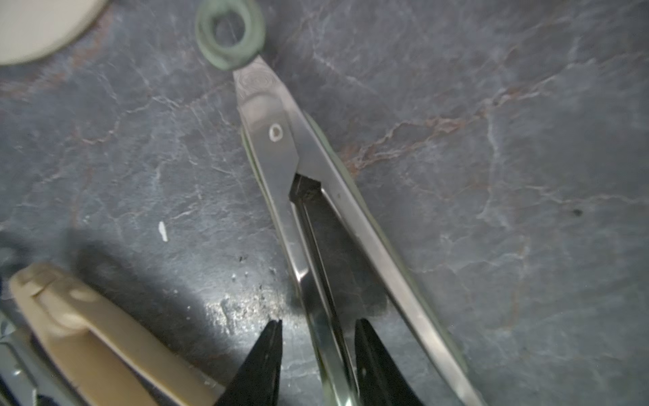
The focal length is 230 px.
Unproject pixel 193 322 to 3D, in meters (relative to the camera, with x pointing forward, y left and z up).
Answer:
(0.111, 0.061, -0.055)

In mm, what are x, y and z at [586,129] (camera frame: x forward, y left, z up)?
(90, -107, 27)

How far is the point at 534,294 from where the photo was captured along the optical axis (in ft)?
0.33

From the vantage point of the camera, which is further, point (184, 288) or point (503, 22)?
point (184, 288)

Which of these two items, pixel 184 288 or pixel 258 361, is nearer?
pixel 258 361

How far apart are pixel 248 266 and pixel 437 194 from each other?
8.9cm

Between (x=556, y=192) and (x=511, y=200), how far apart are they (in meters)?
0.02

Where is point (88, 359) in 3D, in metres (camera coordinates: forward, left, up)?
(0.095, 0.096, -0.061)

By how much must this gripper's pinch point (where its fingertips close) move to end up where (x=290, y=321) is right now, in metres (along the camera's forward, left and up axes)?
(0.014, 0.014, -0.003)

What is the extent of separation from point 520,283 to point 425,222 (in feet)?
0.17

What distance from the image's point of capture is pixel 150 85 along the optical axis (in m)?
0.09

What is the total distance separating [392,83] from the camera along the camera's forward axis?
0.09 metres

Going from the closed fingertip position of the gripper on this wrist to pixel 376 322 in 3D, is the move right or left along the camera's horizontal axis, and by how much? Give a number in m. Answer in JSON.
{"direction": "right", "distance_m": 0.027}

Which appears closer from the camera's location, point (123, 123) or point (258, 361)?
point (258, 361)

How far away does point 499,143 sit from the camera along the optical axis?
0.09 meters

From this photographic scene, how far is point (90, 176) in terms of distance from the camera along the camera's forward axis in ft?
0.33

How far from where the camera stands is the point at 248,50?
0.286 feet

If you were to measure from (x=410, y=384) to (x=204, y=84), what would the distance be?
0.521ft

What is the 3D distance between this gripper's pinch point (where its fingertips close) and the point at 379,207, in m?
0.06

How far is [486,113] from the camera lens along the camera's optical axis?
0.09 m

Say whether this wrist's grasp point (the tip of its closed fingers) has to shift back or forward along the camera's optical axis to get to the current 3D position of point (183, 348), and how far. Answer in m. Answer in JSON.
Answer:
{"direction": "forward", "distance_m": 0.019}

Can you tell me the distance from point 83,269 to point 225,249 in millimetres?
71

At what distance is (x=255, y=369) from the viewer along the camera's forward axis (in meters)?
0.07

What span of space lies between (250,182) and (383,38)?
76mm

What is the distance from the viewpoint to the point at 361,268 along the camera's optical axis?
0.339 feet
